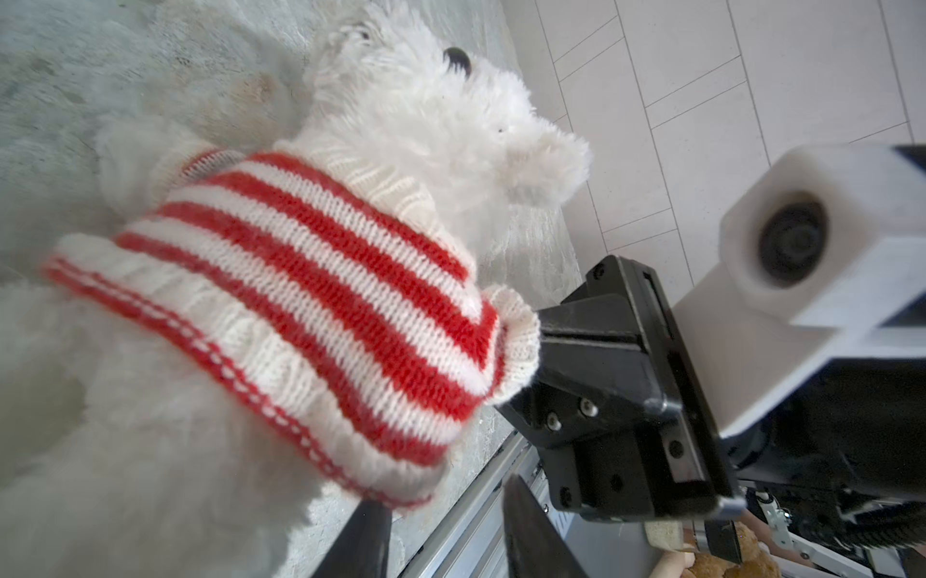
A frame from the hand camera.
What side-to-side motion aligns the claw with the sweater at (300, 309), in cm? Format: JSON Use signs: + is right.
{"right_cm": -3.5}
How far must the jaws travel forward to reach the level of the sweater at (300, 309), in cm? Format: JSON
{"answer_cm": 0.9}
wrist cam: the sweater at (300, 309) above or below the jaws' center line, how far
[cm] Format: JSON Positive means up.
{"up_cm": 5.2}
